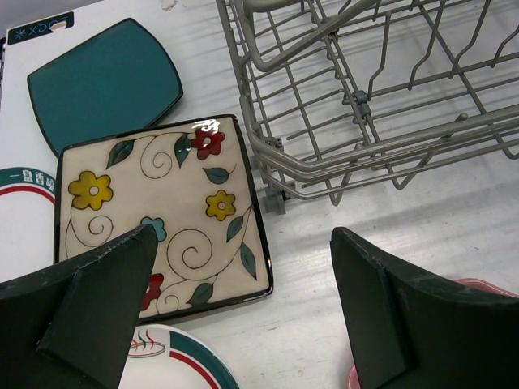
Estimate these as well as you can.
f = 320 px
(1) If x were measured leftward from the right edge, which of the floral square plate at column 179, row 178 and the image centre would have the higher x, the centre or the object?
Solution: The object.
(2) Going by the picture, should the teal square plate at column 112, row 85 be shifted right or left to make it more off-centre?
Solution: Left.
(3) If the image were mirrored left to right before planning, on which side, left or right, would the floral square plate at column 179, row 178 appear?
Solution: Right.
